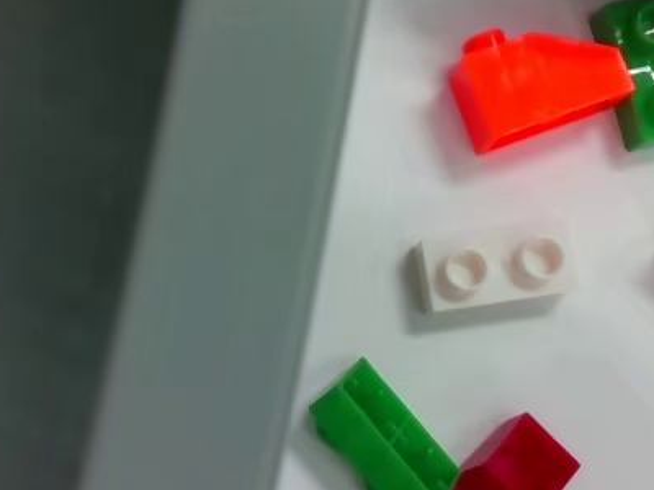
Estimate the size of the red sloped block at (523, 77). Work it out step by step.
Real size ≈ 3.3 cm
Edge pixels: (458, 103), (608, 46)
Size in pixels = √((608 - 458)² + (103 - 46)²) = 160 px
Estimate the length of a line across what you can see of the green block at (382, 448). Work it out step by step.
Real size ≈ 1.6 cm
Edge pixels: (357, 469), (416, 420)
Size in pixels = √((416 - 357)² + (469 - 420)²) = 77 px
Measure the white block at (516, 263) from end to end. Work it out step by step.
Real size ≈ 3.2 cm
Edge pixels: (420, 277), (572, 255)
Size in pixels = √((572 - 420)² + (277 - 255)²) = 154 px
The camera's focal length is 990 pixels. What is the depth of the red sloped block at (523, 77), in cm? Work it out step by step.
Depth = focal length × real size / size in pixels = 990 × 3.3 / 160 = 20.4 cm
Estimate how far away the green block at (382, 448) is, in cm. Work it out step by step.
Depth = focal length × real size / size in pixels = 990 × 1.6 / 77 = 20.6 cm
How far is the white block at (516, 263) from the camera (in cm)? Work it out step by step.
Depth = focal length × real size / size in pixels = 990 × 3.2 / 154 = 20.6 cm
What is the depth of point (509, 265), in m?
0.209
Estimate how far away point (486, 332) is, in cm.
21.7
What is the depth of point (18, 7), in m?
0.215
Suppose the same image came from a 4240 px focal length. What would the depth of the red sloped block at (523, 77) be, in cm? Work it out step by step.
Depth = focal length × real size / size in pixels = 4240 × 3.3 / 160 = 87.5 cm
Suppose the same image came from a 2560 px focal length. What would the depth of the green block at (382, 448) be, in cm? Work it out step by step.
Depth = focal length × real size / size in pixels = 2560 × 1.6 / 77 = 53.2 cm
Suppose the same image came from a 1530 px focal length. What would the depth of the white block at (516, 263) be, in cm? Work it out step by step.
Depth = focal length × real size / size in pixels = 1530 × 3.2 / 154 = 31.8 cm
